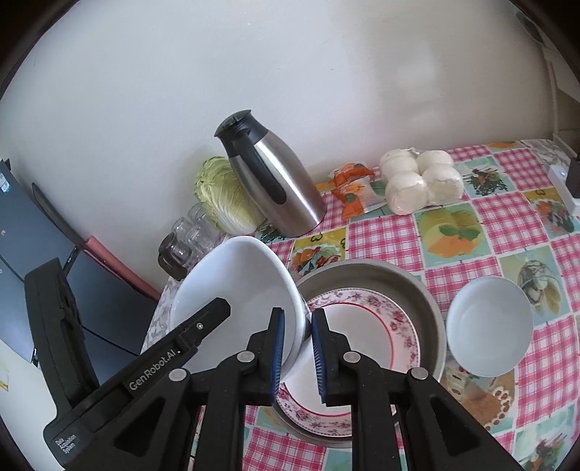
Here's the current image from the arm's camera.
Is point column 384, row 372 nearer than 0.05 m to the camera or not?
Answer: nope
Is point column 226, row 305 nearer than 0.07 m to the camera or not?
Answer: nope
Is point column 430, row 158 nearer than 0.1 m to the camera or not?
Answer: nope
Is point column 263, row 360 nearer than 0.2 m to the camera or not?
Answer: yep
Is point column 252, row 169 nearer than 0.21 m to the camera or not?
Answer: nope
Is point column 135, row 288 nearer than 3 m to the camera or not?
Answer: yep
